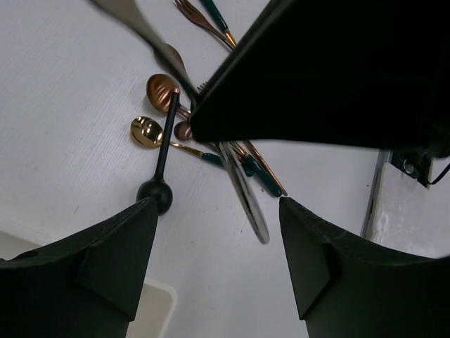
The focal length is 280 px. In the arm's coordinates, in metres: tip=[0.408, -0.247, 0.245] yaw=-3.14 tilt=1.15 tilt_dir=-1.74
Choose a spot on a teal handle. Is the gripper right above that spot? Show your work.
Teal handle: pixel (269, 183)
Spot straight below the gripper: (160, 223)
Error right in the picture ~ 0.159 m
Error up in the picture ~ 0.062 m
Picture right, in the arm's axes = (cos(yaw), sin(yaw)) = (cos(-3.14), sin(-3.14)) = (-1.000, -0.002)
Picture up, in the arm's axes = (-sin(yaw), cos(yaw)) = (0.002, -1.000)
Move = error right * picture right + error up * picture up = 0.159 * (-1.000, -0.002) + 0.062 * (0.002, -1.000) = (-0.159, -0.062) m
New position = tip + move = (0.408, -0.247) + (-0.159, -0.062) = (0.249, -0.309) m
Length of the move = sqrt((-0.159)**2 + (-0.062)**2) = 0.171 m
Lined up (within 0.02 m)? 0.171 >= 0.02, so no
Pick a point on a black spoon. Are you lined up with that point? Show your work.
Black spoon: pixel (155, 188)
Spot straight below the gripper: (160, 223)
Error right in the picture ~ -0.011 m
Error up in the picture ~ 0.041 m
Picture right, in the arm's axes = (cos(yaw), sin(yaw)) = (cos(-3.14), sin(-3.14)) = (-1.000, -0.002)
Picture up, in the arm's axes = (-sin(yaw), cos(yaw)) = (0.002, -1.000)
Move = error right * picture right + error up * picture up = -0.011 * (-1.000, -0.002) + 0.041 * (0.002, -1.000) = (0.011, -0.041) m
New position = tip + move = (0.408, -0.247) + (0.011, -0.041) = (0.419, -0.288) m
Length of the move = sqrt(0.011**2 + (-0.041)**2) = 0.042 m
Lined up (within 0.02 m)? 0.042 >= 0.02, so no
